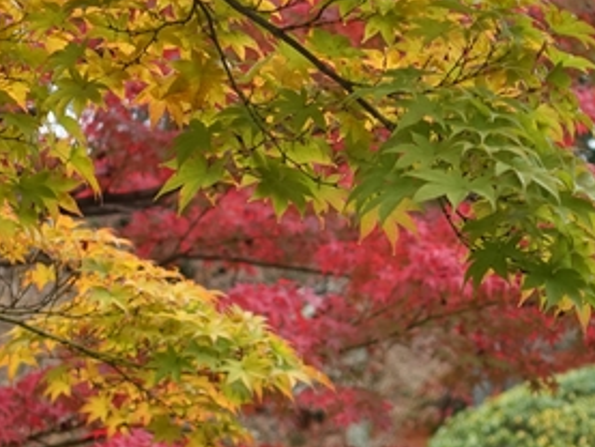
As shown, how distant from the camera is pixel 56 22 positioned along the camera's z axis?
4543mm

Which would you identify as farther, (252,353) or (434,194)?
(252,353)

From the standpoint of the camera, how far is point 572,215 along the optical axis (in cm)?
375

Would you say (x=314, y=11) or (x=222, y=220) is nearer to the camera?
(x=314, y=11)

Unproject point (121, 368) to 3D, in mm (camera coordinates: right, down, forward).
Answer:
(-629, 520, 6347)

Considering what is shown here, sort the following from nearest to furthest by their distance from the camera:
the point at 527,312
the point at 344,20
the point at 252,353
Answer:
the point at 344,20
the point at 252,353
the point at 527,312

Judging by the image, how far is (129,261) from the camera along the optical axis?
20.6 ft

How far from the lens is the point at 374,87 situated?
13.0 feet

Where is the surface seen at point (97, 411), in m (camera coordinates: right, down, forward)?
(-0.75, 0.71, 6.71)

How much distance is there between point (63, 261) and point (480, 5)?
2676 millimetres

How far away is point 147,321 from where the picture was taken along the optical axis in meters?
6.12

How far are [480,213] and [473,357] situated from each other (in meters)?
5.16

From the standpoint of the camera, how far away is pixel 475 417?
19.1 m

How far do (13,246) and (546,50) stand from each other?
8.88ft

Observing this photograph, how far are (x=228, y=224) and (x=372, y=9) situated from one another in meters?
5.08

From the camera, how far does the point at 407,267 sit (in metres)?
8.49

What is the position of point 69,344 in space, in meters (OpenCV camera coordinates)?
(-0.76, 0.41, 5.98)

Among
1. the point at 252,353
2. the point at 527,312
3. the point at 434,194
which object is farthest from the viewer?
the point at 527,312

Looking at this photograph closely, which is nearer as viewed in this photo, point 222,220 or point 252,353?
point 252,353

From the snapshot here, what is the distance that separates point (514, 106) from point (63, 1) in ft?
5.12

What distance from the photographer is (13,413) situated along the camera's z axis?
8235 mm

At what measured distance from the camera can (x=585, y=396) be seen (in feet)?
62.4

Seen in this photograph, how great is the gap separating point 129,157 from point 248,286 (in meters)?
0.87
